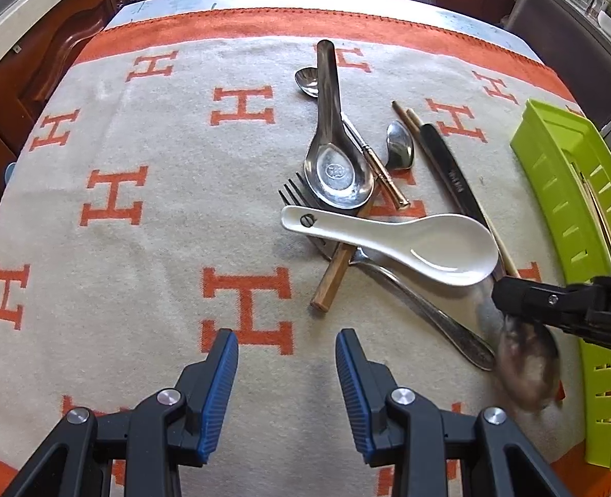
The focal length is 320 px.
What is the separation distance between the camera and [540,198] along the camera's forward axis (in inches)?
7.83

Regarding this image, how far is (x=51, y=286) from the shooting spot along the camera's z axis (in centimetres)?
14.5

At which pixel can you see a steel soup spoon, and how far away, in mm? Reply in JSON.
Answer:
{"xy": [335, 159], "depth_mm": 195}

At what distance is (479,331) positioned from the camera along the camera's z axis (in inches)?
6.22

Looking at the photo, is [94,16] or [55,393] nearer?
[55,393]

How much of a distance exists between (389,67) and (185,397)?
290mm

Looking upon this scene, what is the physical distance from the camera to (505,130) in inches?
9.12

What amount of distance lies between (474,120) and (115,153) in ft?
0.945

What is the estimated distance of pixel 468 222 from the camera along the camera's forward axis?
171 millimetres

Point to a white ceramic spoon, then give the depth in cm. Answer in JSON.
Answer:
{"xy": [404, 242], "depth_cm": 16.7}

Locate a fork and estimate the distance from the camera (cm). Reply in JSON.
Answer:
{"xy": [399, 288], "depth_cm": 16.2}

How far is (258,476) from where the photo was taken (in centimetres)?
12.1

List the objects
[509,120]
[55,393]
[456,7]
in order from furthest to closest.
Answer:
[456,7] > [509,120] > [55,393]

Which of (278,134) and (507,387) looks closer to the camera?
(507,387)

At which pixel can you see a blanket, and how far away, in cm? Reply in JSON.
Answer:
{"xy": [117, 247], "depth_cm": 16.0}

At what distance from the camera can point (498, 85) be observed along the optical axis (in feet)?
0.867

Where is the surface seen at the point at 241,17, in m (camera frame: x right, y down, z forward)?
(-0.066, -0.252, 0.271)

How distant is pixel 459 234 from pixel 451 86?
169mm

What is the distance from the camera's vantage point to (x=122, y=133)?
19.4 cm

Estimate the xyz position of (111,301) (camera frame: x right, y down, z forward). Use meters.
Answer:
(-0.106, 0.029, 0.148)

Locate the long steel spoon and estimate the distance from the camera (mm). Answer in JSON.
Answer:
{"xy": [527, 355], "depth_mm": 132}

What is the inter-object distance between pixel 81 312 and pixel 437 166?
0.792 ft
